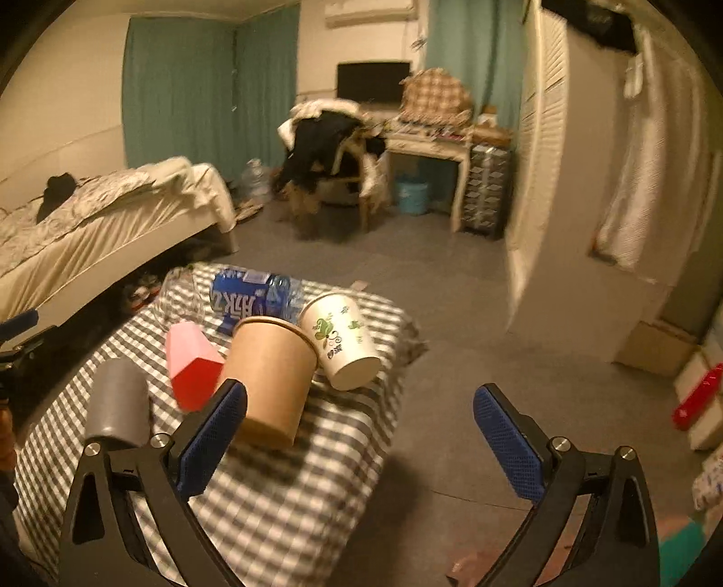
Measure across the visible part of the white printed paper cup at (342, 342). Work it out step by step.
Actual size ≈ 10.4 cm
Edges: (318, 297), (366, 385)
Apparent size = √((366 − 318)² + (385 − 297)²) = 100 px
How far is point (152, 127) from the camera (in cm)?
176.9
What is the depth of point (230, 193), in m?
2.539
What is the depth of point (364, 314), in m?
0.374
